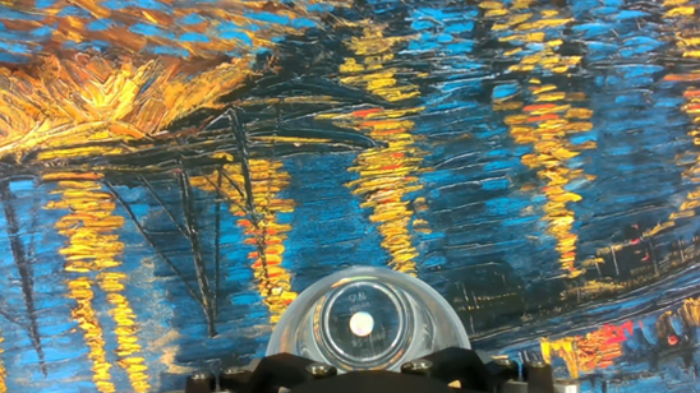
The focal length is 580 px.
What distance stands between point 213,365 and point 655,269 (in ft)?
1.28

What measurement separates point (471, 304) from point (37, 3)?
437 mm

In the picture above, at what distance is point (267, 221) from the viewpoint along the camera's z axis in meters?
0.49

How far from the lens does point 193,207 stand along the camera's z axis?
19.32 inches

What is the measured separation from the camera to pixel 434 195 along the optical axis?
0.49 metres

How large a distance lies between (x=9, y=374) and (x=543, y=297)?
1.506ft

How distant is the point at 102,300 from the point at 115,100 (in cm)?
16.8

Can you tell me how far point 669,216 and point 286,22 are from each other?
366 mm

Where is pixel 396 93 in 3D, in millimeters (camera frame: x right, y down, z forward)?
(39, -87, 487)

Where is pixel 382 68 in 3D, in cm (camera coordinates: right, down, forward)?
(2.7, -10.8, 48.6)

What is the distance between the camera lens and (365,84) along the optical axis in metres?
0.49

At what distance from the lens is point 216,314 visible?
0.49m

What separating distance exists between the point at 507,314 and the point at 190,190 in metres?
0.29

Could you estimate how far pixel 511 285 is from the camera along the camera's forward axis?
492mm

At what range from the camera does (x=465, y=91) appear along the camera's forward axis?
1.598 feet

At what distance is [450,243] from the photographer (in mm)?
492

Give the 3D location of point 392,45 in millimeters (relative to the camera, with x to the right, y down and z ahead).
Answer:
(36, -126, 485)

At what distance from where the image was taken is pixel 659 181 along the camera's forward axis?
1.604 ft
